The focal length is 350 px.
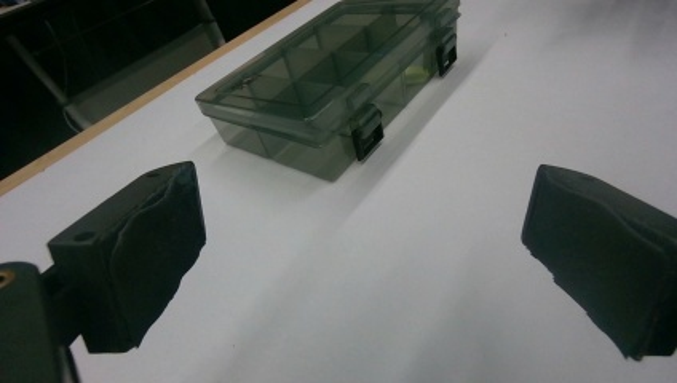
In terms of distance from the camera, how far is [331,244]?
0.20 m

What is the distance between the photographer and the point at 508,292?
0.498 ft

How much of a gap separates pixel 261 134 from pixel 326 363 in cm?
16.0

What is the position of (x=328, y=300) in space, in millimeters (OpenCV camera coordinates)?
(-4, 54, 171)

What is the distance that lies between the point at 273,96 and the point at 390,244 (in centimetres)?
13.8

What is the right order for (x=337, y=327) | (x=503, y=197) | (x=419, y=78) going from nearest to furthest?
(x=337, y=327), (x=503, y=197), (x=419, y=78)

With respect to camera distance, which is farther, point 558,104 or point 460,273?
point 558,104

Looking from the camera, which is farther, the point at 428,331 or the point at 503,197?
the point at 503,197

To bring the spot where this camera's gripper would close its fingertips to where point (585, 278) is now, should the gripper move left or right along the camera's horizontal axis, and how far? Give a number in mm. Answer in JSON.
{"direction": "right", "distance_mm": 43}

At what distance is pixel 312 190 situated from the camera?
0.23 meters

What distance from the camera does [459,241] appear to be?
177 millimetres

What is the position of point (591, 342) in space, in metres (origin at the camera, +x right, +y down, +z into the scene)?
(0.097, 0.058, 0.131)

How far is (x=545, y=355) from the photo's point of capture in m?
0.13

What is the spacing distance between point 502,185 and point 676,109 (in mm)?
118

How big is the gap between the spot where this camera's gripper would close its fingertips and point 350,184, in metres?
0.12

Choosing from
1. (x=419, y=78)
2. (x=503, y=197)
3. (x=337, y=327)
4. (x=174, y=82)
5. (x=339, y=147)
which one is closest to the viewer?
(x=337, y=327)

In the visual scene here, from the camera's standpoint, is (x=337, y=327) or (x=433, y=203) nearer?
(x=337, y=327)

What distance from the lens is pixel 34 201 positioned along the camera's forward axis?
31.0cm

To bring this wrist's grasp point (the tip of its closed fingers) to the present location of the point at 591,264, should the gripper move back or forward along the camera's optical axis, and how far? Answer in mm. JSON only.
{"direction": "back", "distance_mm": 41}

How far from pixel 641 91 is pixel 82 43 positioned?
1.99m

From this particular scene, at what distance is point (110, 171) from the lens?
12.45 inches

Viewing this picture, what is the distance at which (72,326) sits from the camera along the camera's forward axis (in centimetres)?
6.2

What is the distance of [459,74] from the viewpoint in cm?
29.2

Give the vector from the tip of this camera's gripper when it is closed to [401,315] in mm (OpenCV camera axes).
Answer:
(19, 50, 44)

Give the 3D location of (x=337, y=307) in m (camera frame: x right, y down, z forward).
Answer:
(0.000, 0.056, 0.167)

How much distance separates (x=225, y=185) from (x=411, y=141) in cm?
14.0

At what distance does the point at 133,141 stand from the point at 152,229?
331 millimetres
